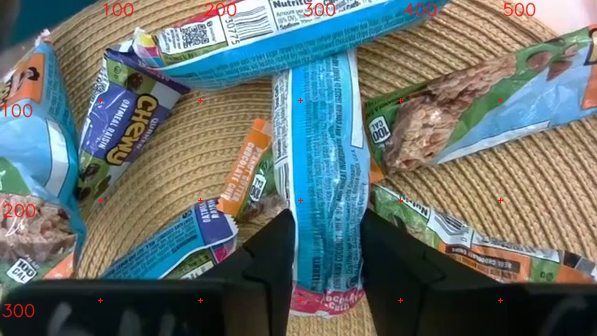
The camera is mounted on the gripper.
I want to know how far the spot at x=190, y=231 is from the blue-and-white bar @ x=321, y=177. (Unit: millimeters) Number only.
66
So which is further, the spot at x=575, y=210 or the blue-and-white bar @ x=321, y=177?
spot at x=575, y=210
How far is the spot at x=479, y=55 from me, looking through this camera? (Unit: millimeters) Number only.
131
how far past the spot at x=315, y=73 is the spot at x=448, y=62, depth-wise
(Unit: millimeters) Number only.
24
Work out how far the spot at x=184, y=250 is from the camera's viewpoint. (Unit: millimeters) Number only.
125
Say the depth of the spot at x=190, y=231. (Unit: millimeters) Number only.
127
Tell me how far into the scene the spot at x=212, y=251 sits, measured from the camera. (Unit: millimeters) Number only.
126
